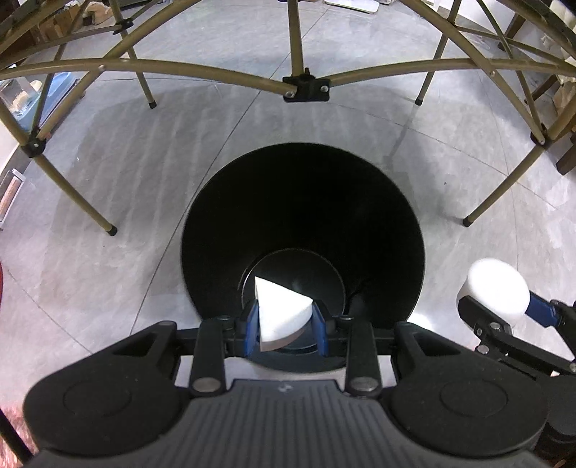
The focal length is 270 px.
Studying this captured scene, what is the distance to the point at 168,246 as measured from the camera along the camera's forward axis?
0.505m

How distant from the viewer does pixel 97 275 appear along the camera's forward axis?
477mm

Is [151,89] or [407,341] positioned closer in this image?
[407,341]

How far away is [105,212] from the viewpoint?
53.5 cm

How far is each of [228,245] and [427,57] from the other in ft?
3.848

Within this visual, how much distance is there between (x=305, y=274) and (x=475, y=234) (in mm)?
424

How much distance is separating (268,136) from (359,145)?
0.721ft

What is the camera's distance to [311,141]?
0.610 meters

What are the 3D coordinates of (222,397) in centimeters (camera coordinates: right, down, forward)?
(-1.5, 3.7, 5.3)

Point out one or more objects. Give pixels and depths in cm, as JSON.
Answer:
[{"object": "black round bin", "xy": [302, 202], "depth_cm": 34.8}, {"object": "cylinder", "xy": [499, 292], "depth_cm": 13.9}]

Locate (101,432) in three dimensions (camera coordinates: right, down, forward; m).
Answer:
(-0.038, 0.039, 0.034)

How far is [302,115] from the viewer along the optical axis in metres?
0.645

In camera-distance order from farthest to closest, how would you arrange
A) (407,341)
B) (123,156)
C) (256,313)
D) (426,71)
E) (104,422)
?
(123,156), (426,71), (256,313), (407,341), (104,422)

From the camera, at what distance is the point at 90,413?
3.8 centimetres

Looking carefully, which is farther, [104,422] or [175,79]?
[175,79]

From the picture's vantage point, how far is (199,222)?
0.243 m

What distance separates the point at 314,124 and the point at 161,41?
91.2 cm

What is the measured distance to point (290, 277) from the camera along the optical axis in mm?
484
